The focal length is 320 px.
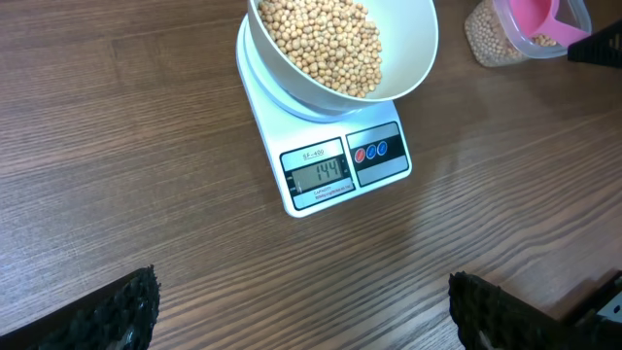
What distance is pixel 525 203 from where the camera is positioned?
42.3 cm

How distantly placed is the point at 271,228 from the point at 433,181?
0.664ft

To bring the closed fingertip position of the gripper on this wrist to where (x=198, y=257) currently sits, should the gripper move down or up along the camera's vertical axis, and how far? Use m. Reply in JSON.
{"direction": "down", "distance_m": 0.036}

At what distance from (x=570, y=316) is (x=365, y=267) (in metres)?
0.32

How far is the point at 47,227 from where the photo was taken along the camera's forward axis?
0.23 metres

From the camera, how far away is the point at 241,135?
0.984 feet

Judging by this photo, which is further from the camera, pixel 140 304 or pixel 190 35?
pixel 190 35

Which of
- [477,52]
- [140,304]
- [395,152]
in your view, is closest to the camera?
[140,304]

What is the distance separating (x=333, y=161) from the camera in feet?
1.01

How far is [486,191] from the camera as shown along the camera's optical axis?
401 mm

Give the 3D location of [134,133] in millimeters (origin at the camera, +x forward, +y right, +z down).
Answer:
(267, -152, -36)

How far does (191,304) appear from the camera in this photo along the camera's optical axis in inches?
10.24

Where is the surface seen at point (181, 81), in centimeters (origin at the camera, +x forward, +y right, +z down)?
(28.9, -12.1, -8.7)

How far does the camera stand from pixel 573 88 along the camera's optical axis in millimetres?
510

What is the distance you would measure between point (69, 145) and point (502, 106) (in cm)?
50.5

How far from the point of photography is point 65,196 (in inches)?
9.53

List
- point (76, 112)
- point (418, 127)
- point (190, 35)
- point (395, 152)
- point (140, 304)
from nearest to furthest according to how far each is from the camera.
1. point (140, 304)
2. point (76, 112)
3. point (190, 35)
4. point (395, 152)
5. point (418, 127)

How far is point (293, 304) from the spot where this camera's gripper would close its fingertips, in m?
0.21

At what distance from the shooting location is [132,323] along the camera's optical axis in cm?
8.3

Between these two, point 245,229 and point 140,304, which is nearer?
point 140,304

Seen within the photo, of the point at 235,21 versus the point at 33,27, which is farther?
the point at 235,21

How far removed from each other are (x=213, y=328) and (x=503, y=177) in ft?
1.28

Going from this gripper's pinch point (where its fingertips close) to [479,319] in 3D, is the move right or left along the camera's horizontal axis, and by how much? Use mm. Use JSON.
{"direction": "right", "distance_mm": 46}

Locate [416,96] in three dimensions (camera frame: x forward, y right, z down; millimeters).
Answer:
(387, 127, -97)

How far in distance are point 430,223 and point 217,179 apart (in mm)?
238

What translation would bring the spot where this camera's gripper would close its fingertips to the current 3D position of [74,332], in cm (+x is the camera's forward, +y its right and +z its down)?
(-3.2, -4.7, -0.2)

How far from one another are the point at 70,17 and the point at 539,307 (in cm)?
60.0
